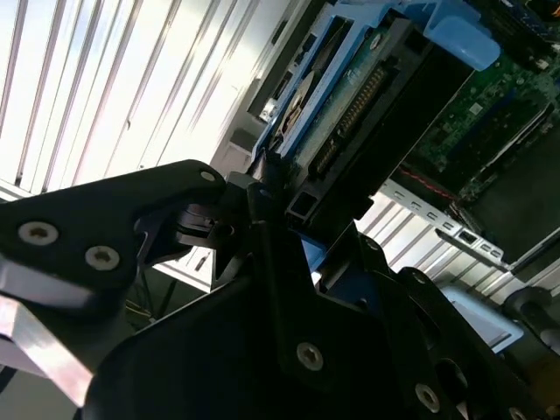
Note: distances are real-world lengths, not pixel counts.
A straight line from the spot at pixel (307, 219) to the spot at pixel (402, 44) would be 62 mm long.
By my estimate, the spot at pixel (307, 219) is 125 mm from the camera.
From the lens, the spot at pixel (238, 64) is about 446 mm away.
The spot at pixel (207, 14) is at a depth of 418 mm.
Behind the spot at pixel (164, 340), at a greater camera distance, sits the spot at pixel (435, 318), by 42 mm.
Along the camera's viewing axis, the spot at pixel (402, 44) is 98 mm out.
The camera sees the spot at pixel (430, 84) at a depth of 100 mm.
